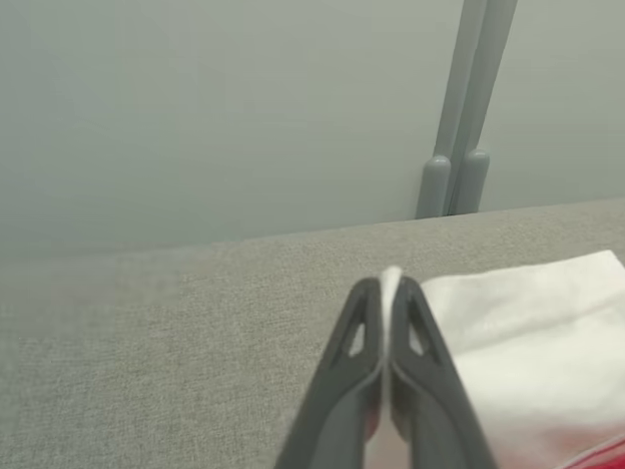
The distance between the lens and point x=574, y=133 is 62.6 cm.
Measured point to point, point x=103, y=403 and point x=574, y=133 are 63.7 cm apart.
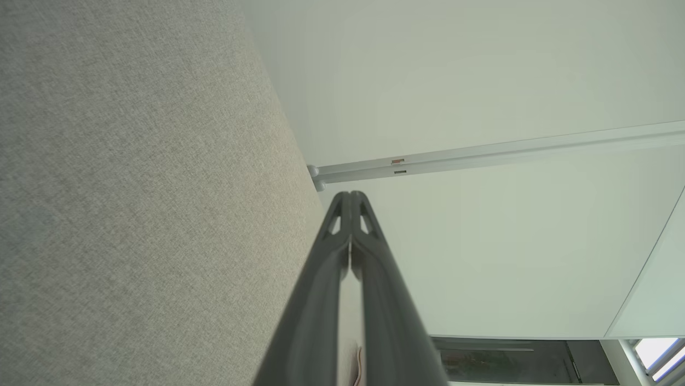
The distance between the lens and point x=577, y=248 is 65.5 cm.
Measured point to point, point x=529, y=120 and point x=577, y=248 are 39.2 cm apart.
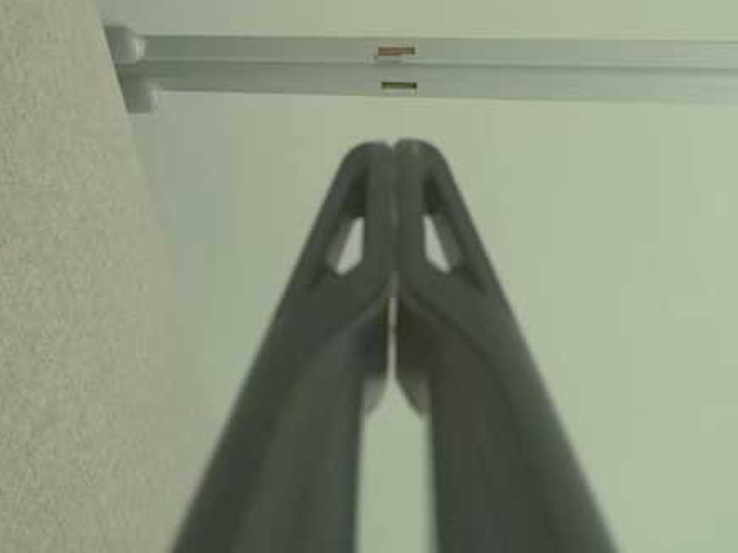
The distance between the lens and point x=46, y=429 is 36.9 cm.
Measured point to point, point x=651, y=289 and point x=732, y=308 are 7.0 cm apart.
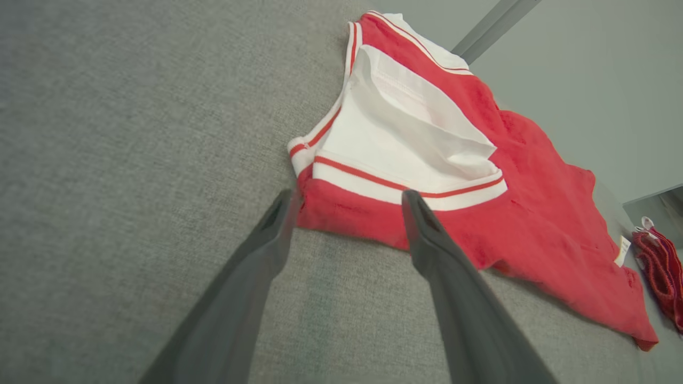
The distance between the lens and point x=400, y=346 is 13.1 cm.
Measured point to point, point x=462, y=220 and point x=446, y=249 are 10.8 cm apart.
